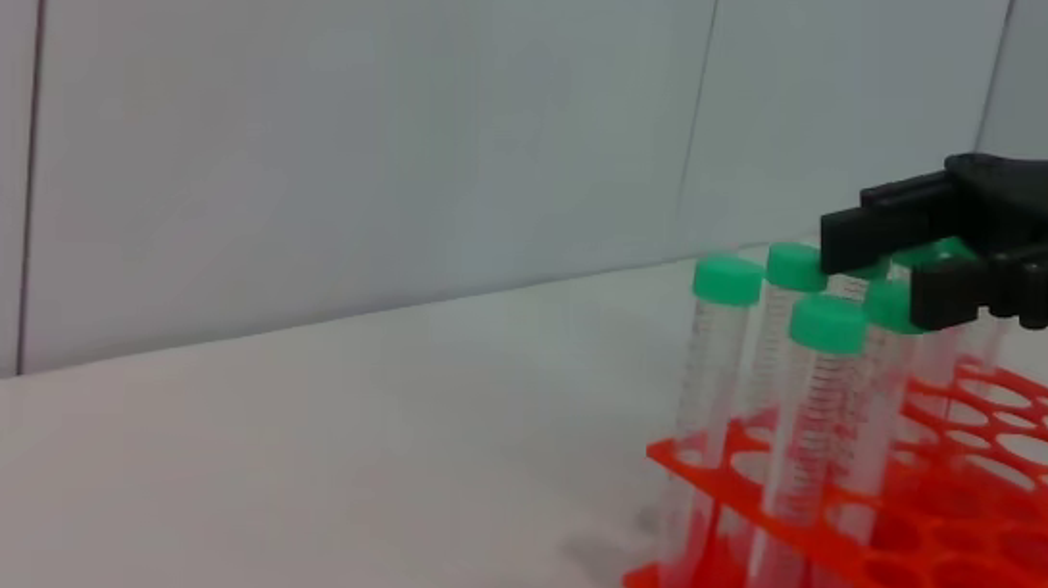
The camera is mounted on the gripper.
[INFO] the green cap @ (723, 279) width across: 0.020 meters
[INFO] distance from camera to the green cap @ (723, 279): 0.344 meters
